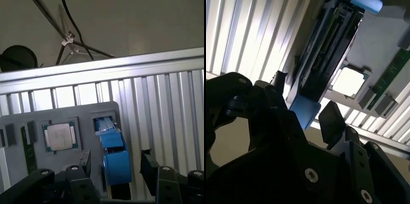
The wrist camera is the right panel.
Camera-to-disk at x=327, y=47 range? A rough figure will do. 11 cm
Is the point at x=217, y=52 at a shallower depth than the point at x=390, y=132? yes
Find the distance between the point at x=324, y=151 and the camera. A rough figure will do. 9 cm
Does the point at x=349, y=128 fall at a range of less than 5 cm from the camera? no
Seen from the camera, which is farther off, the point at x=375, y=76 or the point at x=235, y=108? the point at x=375, y=76
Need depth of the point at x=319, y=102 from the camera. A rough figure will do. 13 cm
